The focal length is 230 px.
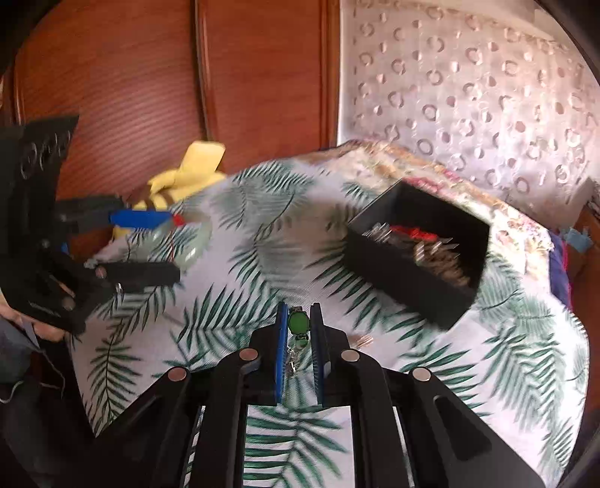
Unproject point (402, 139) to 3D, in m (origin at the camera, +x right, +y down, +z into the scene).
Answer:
(0.918, -1.019, 1.736)

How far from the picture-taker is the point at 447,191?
930 millimetres

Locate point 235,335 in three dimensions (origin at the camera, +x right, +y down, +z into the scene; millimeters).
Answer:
(-54, 70, 182)

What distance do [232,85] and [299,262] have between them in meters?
0.851

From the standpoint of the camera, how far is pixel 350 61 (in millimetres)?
1549

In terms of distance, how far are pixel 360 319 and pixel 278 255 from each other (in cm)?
11.1

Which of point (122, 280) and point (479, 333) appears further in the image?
point (479, 333)

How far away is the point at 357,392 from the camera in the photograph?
0.063 metres

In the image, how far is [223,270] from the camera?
0.235 m

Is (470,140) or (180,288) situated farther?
(470,140)

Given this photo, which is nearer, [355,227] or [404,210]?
[355,227]

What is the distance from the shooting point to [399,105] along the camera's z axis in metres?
1.559

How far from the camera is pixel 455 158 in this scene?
1.475 metres

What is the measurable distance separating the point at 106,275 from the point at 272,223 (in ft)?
0.709

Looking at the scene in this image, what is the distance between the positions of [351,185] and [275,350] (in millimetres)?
325

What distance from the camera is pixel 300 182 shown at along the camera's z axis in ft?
1.208

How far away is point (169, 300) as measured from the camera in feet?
0.678
